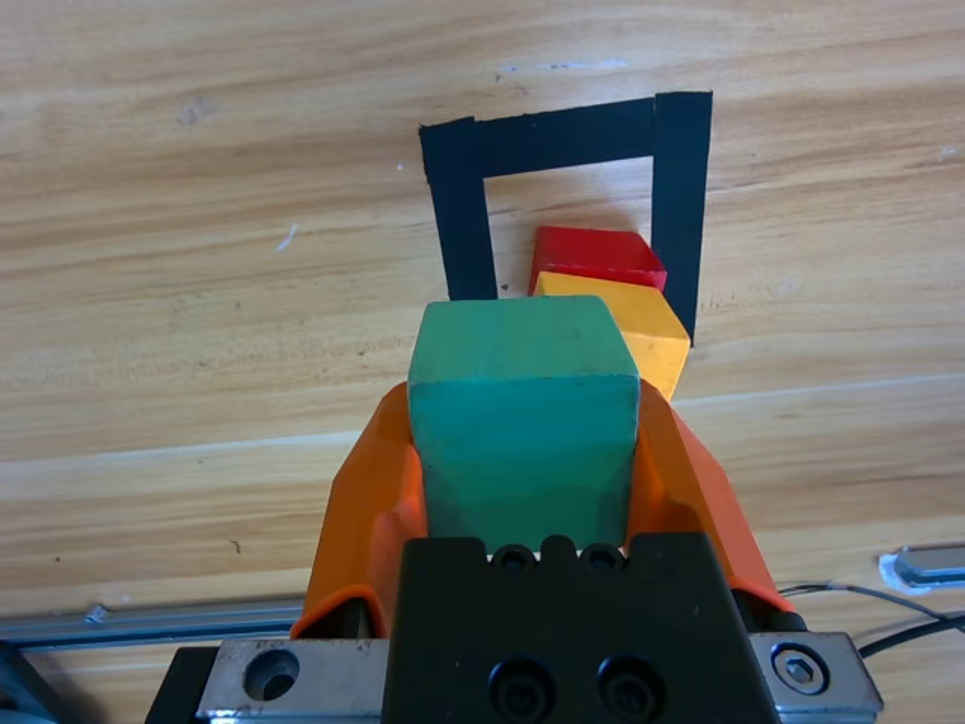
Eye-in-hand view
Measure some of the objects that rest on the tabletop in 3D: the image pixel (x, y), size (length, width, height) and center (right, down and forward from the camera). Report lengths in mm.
red block: [609, 255], [45, 11, 41], [38, -40, 212] mm

